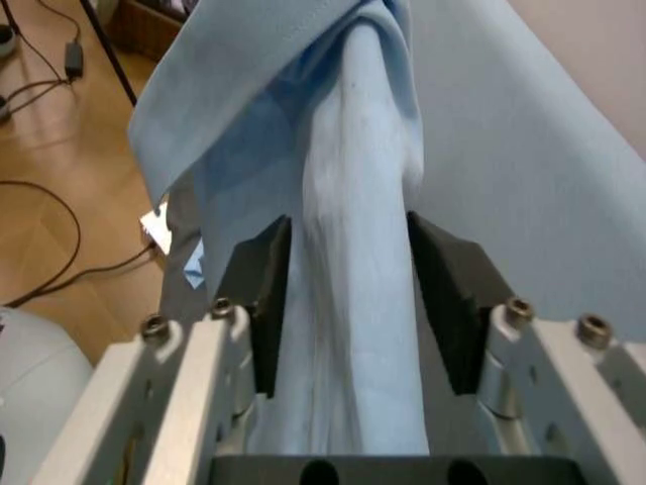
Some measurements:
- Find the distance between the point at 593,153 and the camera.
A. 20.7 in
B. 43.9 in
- A.
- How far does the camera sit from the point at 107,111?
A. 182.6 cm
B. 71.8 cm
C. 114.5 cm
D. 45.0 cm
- C.
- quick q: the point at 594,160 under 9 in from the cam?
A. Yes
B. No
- B.
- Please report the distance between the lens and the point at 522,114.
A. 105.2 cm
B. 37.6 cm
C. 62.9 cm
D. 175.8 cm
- C.
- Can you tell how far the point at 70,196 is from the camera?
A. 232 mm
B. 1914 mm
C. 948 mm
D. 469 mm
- C.
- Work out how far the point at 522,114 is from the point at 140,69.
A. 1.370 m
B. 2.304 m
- A.
